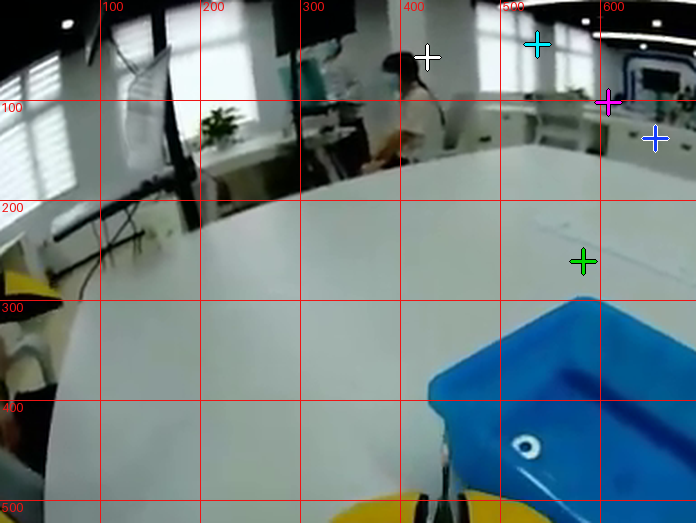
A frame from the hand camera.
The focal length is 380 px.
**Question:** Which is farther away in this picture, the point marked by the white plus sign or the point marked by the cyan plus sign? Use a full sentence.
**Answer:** Between the point marked by the white plus sign and the point marked by the cyan plus sign, the one lying at greater depth is the point marked by the cyan plus sign.

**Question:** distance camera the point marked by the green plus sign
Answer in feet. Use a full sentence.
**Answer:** From where the picture was taken, the point marked by the green plus sign is about 1.1 feet away.

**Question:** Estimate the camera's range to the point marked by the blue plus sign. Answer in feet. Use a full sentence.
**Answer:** The point marked by the blue plus sign appears at a camera distance of 5.8 feet.

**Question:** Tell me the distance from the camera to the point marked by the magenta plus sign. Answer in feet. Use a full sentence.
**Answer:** The point marked by the magenta plus sign has a depth from the camera of 15.5 feet.

